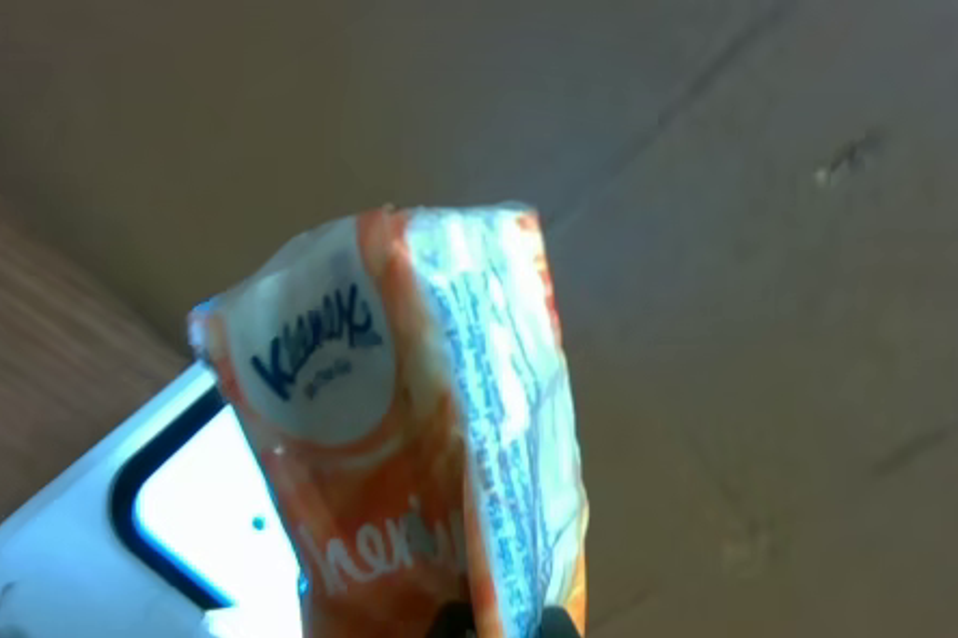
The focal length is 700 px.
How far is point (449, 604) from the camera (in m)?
0.089
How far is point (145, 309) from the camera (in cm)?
27.6
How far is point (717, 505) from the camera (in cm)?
27.0
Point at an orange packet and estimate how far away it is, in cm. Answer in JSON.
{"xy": [378, 345], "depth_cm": 8.2}
